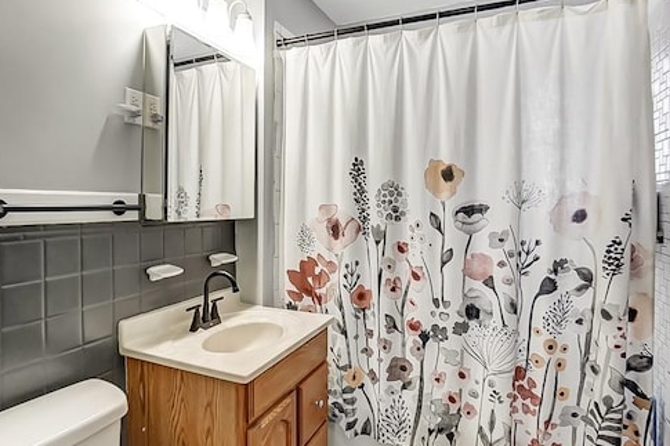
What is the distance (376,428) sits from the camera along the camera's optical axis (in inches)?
71.9

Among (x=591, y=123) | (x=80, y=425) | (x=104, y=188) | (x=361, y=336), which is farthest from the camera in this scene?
(x=361, y=336)

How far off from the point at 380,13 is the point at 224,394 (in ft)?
7.64

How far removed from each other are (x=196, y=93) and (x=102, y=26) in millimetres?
374

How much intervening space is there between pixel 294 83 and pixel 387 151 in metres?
0.58

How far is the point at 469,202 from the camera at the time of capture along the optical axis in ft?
5.45

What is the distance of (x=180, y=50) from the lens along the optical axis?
55.9 inches

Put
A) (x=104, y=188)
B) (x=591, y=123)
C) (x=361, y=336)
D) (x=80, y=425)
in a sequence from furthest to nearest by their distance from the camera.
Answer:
1. (x=361, y=336)
2. (x=591, y=123)
3. (x=104, y=188)
4. (x=80, y=425)

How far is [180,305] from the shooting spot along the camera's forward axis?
1544 millimetres

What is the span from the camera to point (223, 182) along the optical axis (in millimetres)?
1680

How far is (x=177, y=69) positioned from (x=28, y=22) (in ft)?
1.51

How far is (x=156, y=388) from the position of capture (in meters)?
1.28

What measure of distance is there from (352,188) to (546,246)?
2.65 ft

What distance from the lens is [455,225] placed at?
5.50 feet

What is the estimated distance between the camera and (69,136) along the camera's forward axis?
1.14m

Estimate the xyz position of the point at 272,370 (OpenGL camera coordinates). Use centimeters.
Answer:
(-21, -49, -131)

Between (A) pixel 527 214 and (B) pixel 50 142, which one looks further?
(A) pixel 527 214

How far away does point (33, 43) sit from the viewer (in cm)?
104

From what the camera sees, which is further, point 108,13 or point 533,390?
point 533,390

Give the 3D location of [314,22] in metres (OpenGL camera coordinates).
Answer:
(-0.13, 1.18, -2.33)

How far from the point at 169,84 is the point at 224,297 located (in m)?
0.93

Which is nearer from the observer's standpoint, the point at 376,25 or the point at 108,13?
the point at 108,13

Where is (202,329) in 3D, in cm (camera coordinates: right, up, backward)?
(-53, -42, -155)
